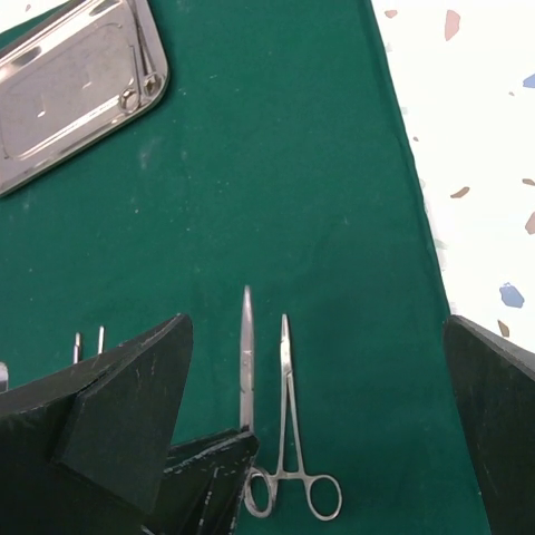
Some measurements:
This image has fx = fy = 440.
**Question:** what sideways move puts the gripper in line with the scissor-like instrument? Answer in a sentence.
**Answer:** The lateral shift required before the jaws line up with the scissor-like instrument is 3.4 cm left.

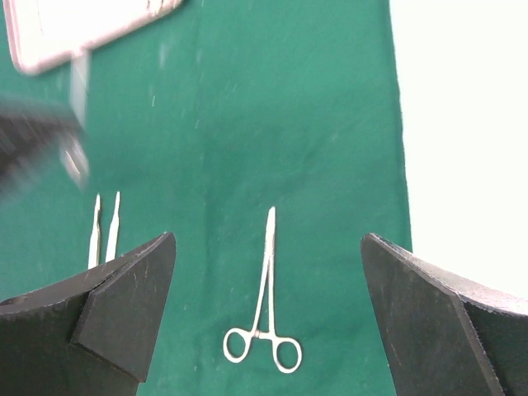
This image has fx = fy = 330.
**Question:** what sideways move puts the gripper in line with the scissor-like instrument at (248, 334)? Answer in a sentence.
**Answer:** The lateral shift required before the jaws line up with the scissor-like instrument at (248, 334) is 1.8 cm left.

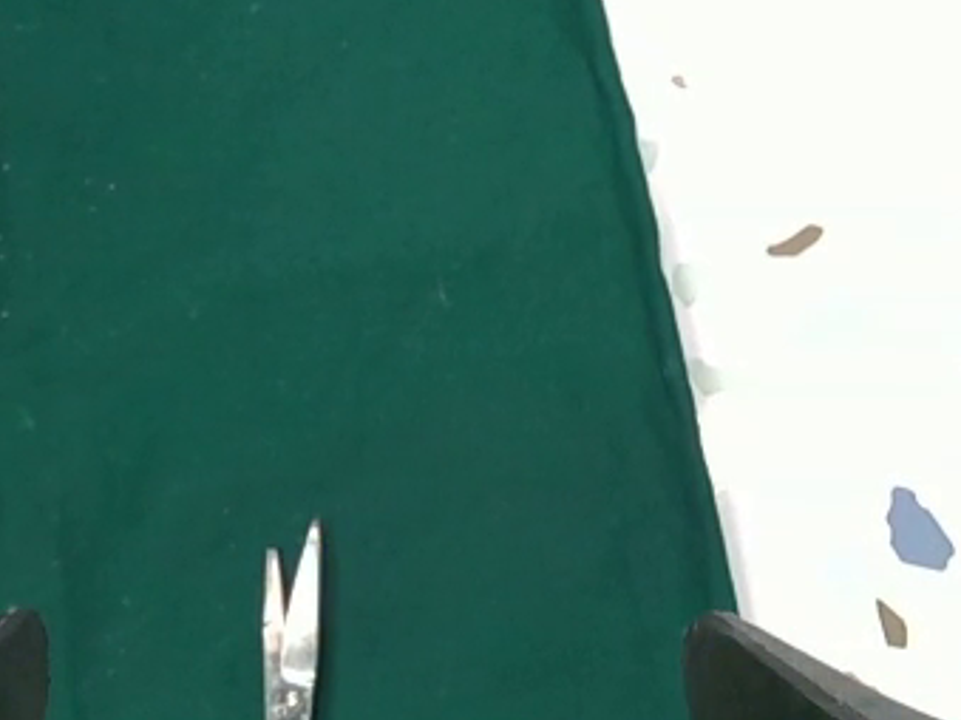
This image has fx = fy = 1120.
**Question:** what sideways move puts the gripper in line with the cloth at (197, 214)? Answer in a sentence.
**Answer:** The lateral shift required before the jaws line up with the cloth at (197, 214) is 5.1 cm left.

